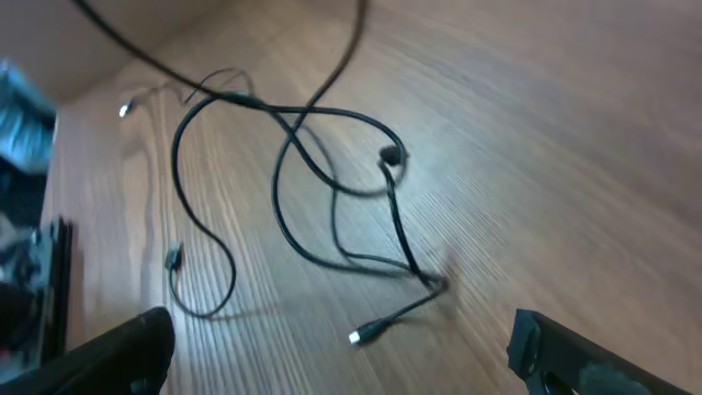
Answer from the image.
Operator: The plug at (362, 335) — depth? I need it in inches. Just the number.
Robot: 10.5
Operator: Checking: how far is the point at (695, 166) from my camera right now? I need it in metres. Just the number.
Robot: 0.255
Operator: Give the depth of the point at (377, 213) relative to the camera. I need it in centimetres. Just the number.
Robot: 32.5
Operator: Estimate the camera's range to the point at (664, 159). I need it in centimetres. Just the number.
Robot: 26.5
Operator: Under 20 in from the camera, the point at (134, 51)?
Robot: No
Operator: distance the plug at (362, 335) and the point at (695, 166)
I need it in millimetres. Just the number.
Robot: 272
